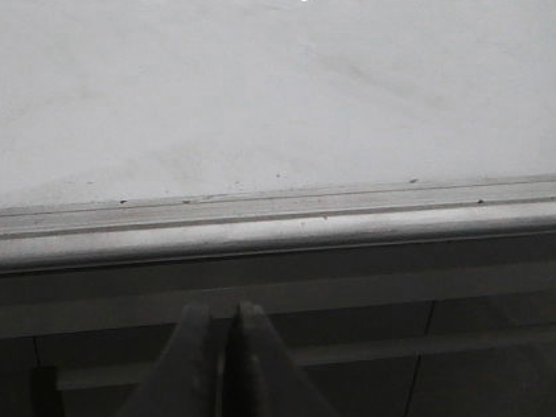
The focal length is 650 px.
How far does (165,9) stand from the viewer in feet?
0.79

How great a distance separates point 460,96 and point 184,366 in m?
0.20

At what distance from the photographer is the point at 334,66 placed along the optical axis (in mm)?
252

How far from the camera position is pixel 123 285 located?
0.796 ft

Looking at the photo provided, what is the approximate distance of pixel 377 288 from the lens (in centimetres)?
28.0

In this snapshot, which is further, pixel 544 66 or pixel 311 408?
pixel 544 66

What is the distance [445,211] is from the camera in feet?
0.82

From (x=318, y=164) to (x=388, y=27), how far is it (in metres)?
0.06

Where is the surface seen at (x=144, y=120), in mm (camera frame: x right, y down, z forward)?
(-49, -32, 235)

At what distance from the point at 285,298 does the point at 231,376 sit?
6.80 inches

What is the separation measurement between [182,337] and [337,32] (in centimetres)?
18.3

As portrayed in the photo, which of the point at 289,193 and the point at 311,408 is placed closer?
the point at 311,408

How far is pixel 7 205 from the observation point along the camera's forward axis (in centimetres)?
22.3

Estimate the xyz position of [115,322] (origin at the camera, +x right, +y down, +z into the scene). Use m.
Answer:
(-0.066, 0.047, 0.265)

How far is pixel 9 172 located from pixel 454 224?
163mm

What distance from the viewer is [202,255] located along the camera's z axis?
235 mm

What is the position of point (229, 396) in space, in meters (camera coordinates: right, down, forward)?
(-0.008, 0.030, 0.106)

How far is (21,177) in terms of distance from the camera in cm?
22.5

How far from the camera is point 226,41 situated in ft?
0.80

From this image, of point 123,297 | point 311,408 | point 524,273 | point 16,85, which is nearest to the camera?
point 311,408

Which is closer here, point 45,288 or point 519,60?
point 45,288

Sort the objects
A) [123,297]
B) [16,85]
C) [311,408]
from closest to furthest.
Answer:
[311,408] → [16,85] → [123,297]

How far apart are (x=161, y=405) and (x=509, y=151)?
0.705ft
